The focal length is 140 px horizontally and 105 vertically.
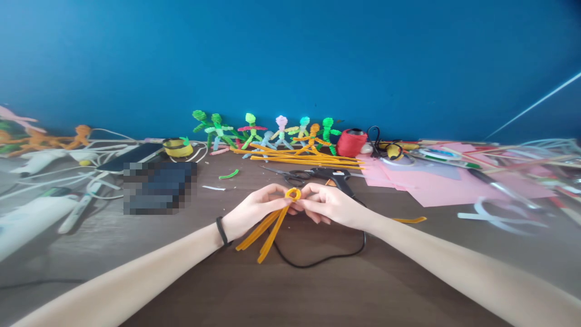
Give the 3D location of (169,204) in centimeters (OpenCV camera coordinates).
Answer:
(-23.7, 10.7, 29.6)

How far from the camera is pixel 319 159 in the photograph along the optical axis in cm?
39.9

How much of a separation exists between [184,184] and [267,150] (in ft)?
0.743

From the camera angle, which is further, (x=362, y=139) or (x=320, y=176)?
(x=362, y=139)

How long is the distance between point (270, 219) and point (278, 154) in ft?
0.796

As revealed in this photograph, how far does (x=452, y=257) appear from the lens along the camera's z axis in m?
0.167

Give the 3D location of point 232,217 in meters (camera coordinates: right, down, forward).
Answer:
(-0.071, 0.093, 0.193)

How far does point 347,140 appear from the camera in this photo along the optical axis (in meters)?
0.384

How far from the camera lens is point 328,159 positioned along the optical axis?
15.70 inches

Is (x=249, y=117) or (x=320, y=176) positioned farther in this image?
(x=249, y=117)

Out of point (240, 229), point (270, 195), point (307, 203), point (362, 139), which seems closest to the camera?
point (240, 229)

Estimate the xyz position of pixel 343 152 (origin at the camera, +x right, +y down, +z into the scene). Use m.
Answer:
(0.164, -0.047, 0.411)

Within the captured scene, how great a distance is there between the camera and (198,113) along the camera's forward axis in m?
0.377

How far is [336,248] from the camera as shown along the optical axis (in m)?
0.214

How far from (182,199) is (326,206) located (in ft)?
0.971

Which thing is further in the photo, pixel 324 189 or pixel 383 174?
pixel 383 174

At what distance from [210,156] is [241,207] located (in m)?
0.279

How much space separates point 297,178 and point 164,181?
28.3cm

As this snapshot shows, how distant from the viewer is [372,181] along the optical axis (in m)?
0.338

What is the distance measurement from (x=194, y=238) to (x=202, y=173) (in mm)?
227

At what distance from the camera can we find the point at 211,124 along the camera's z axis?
1.330ft

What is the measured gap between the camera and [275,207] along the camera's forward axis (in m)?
0.203

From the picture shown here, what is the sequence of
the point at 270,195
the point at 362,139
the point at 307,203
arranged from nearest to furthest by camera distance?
the point at 307,203, the point at 270,195, the point at 362,139
